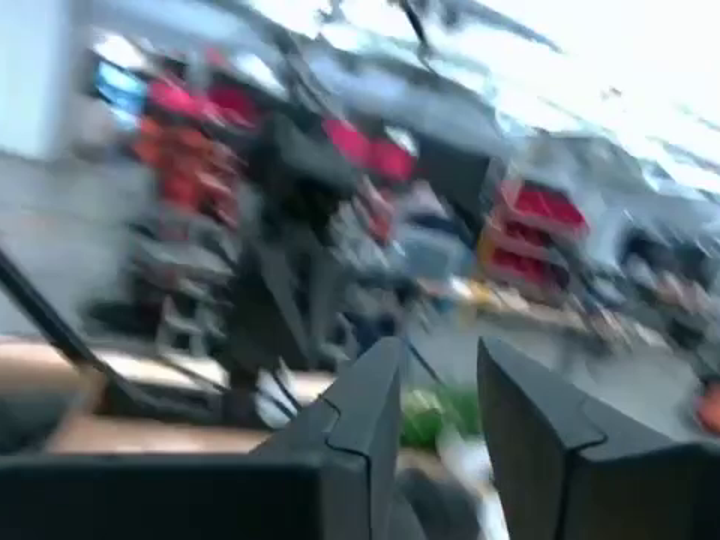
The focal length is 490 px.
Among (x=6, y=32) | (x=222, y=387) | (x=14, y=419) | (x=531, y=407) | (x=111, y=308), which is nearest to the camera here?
(x=531, y=407)

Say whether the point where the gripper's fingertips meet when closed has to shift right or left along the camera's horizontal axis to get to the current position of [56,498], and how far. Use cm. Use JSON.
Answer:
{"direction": "left", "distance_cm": 3.8}

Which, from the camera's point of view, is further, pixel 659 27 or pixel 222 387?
pixel 659 27

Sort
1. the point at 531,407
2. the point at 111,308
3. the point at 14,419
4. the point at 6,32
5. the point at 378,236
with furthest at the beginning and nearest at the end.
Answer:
the point at 6,32 > the point at 378,236 > the point at 111,308 > the point at 14,419 > the point at 531,407

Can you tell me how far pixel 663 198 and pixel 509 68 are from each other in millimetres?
1714

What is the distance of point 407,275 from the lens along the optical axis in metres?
2.33

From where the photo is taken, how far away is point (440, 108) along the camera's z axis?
3759 millimetres

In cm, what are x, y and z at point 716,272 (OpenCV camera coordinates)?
(301.3, 1.8, 392.5)

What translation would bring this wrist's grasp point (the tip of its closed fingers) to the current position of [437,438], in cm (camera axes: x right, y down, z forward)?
(9.6, 22.3, 58.1)

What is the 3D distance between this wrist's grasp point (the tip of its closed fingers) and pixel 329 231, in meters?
0.25

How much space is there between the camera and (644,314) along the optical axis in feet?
13.06

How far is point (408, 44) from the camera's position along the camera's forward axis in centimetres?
367.6

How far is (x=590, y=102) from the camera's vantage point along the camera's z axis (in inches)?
150.46

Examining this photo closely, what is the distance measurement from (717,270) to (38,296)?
477.9 cm

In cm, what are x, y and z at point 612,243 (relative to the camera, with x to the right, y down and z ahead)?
(213.6, -22.2, 398.2)

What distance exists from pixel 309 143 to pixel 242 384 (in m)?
0.39

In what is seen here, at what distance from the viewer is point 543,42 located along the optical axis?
381.1cm

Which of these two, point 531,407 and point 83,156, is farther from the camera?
point 83,156

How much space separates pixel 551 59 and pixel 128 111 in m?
3.28

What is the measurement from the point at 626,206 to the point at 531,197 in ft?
2.94

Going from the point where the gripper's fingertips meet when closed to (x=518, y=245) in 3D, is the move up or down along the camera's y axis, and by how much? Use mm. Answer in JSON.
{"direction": "up", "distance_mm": 216}

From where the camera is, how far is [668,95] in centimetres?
381.2

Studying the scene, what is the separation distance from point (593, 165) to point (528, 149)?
1.919 feet

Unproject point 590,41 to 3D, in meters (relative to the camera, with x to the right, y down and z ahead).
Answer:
(1.838, -1.824, 3.767)

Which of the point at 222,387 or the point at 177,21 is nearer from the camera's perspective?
the point at 222,387

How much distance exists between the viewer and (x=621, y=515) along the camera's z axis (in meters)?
0.05

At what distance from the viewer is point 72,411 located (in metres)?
0.51
